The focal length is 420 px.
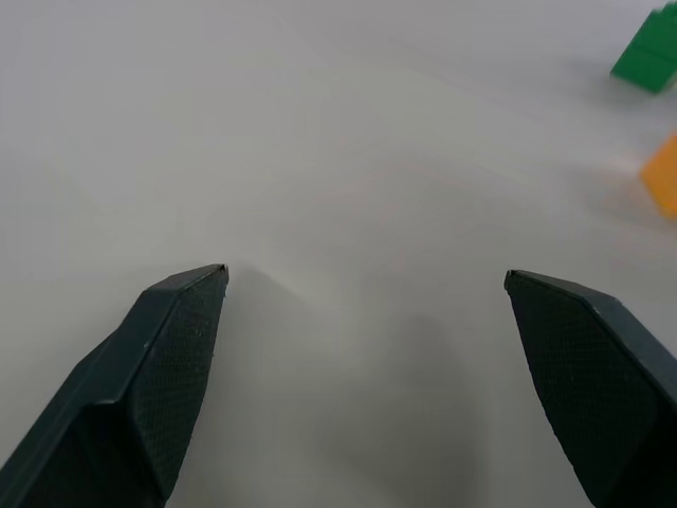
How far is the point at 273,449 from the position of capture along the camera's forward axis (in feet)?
0.28

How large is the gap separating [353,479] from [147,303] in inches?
2.13

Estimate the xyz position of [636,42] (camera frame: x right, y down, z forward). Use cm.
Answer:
(17.1, -12.2, 23.4)

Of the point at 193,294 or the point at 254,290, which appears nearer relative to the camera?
the point at 193,294

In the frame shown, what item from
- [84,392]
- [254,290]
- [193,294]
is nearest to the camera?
[84,392]

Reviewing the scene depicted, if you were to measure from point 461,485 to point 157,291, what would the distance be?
0.234 ft

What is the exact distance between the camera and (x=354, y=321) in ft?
0.36

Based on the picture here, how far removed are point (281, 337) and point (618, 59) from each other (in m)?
0.27

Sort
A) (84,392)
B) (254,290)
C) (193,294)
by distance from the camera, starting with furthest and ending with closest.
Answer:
(254,290) → (193,294) → (84,392)

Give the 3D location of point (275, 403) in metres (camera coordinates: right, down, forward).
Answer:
(-0.014, 0.033, 0.092)

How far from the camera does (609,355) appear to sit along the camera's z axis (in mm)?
64

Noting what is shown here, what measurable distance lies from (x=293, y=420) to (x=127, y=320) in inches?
1.68

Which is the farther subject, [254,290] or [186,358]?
[254,290]

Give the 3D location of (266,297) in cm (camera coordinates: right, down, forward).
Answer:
(-1.9, 1.1, 11.0)

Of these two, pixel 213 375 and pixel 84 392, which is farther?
pixel 213 375

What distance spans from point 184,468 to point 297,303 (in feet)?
0.15

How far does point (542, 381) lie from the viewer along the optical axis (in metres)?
0.08

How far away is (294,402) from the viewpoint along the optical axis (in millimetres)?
93

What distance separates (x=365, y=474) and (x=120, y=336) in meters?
0.06

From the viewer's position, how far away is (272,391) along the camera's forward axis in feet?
0.31

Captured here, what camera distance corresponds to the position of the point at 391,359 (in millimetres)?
103

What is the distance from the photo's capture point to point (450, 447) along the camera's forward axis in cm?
9.0

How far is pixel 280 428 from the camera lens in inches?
3.49
